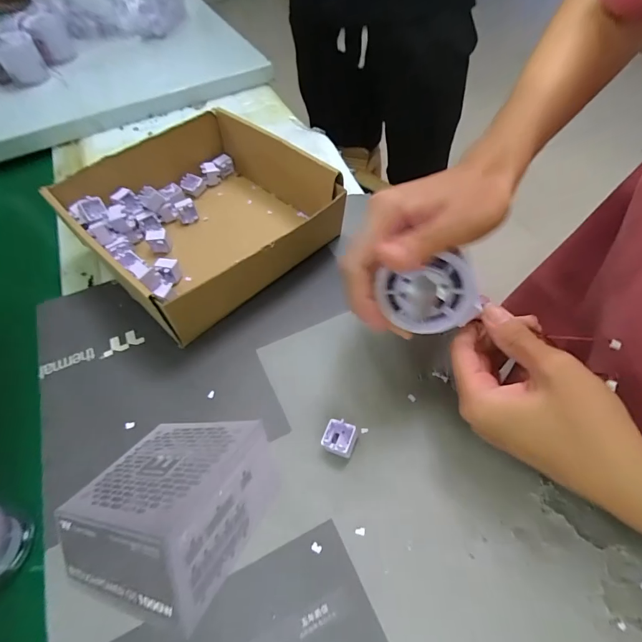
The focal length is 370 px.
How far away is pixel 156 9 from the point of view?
2.138ft

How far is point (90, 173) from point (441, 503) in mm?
426

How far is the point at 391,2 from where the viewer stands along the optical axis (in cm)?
97.8

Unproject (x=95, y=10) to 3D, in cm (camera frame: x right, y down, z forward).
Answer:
(-37.1, -51.2, 61.4)

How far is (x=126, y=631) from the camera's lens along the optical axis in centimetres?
20.9

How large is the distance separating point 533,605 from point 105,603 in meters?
0.244

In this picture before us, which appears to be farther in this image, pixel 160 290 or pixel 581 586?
pixel 160 290

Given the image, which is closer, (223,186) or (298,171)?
(298,171)

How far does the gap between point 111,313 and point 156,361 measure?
0.248 ft

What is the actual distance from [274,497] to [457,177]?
0.234m

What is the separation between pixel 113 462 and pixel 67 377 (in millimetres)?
95

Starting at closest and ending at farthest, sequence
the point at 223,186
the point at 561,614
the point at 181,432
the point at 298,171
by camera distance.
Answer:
the point at 561,614
the point at 181,432
the point at 298,171
the point at 223,186

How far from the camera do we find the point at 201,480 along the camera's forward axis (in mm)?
256

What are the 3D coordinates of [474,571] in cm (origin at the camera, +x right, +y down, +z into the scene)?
(9.1, 14.8, 22.0)

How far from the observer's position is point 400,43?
2.497 feet

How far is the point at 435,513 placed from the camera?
0.241m

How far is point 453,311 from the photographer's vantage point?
0.228 meters

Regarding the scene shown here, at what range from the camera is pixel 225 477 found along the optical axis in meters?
0.257

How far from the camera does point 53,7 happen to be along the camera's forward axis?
687mm

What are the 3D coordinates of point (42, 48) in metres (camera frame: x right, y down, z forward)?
(-0.449, -0.440, 0.601)

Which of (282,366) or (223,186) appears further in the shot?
(223,186)

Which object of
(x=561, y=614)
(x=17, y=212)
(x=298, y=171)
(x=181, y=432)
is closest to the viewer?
(x=561, y=614)

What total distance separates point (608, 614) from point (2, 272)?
803mm
